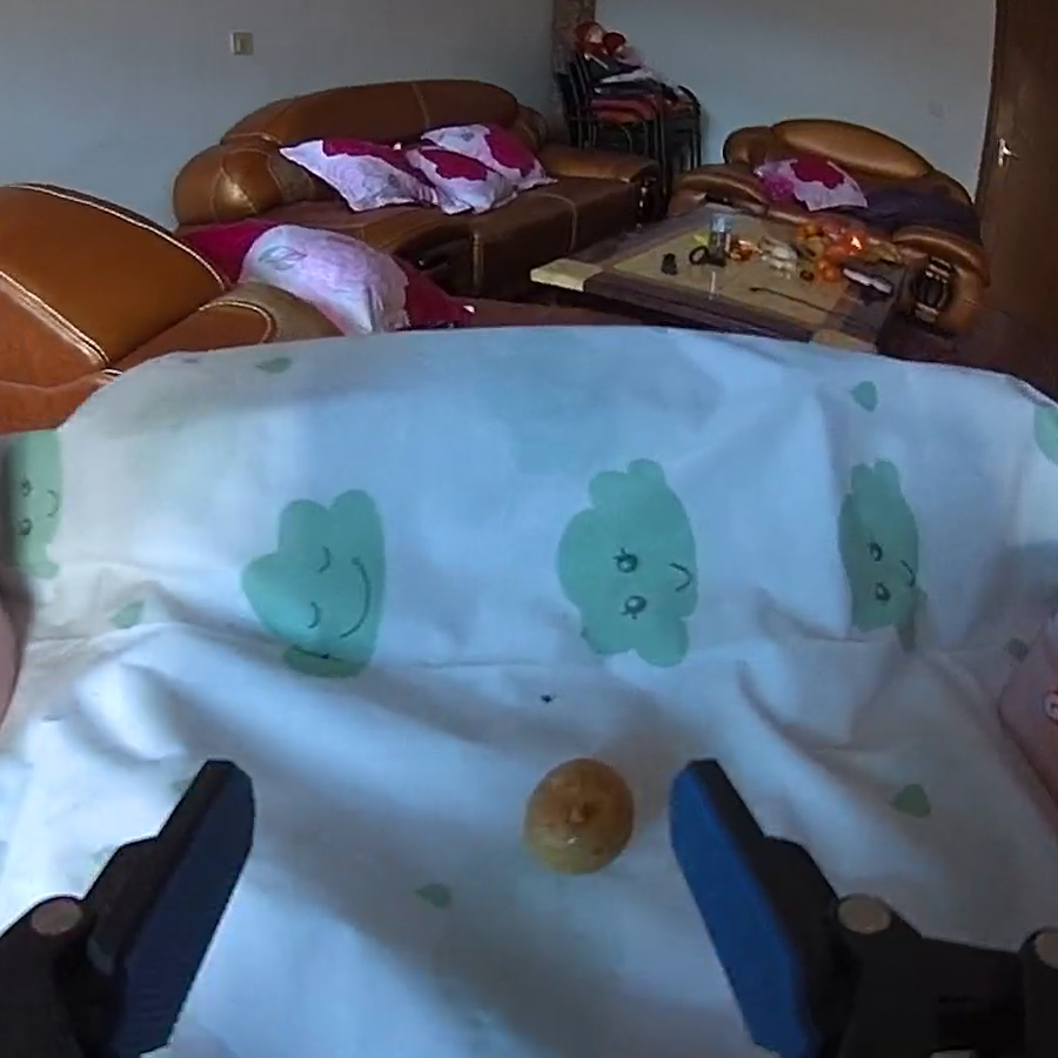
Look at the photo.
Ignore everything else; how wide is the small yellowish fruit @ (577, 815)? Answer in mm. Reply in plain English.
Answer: The small yellowish fruit @ (577, 815) has a width of 25 mm.
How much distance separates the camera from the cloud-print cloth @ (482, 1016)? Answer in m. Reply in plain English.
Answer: The distance between the lens and the cloud-print cloth @ (482, 1016) is 0.130 m.
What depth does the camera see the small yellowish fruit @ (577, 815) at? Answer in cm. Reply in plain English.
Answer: Along the camera's viewing axis, the small yellowish fruit @ (577, 815) is 15.4 cm out.
